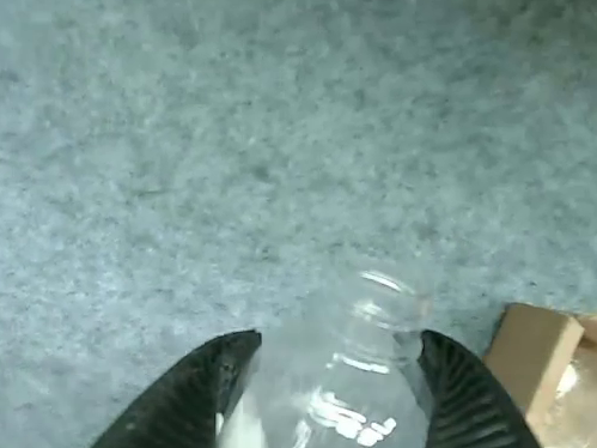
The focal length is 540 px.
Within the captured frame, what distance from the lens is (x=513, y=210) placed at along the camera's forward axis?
18.0 centimetres

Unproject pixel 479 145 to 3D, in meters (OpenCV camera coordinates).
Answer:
(0.061, -0.027, 0.180)

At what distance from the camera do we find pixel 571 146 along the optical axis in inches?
7.14

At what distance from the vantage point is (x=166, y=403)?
9.3cm

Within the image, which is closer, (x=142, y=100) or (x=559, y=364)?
(x=559, y=364)

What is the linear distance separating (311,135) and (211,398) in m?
0.103

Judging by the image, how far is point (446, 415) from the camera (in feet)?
0.314

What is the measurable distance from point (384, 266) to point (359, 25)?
8.0cm

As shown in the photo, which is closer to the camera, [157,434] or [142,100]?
[157,434]

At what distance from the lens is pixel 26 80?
0.579ft

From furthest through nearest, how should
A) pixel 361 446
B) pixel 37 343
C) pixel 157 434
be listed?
pixel 37 343 → pixel 361 446 → pixel 157 434

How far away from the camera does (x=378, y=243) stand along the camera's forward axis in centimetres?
17.9

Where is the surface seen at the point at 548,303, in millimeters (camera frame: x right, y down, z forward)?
(86, 27, 180)

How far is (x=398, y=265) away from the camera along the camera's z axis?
179 millimetres

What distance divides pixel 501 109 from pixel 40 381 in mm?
174

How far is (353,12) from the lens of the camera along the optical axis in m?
0.180

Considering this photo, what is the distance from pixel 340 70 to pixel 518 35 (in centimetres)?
6.2

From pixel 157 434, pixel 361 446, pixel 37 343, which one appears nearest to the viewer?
pixel 157 434

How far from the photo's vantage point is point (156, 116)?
6.99 inches

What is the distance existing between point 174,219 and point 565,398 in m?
0.143

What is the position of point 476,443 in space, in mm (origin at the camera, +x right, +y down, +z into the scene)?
(30, 37, 87)

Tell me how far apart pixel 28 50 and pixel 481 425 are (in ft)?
0.555
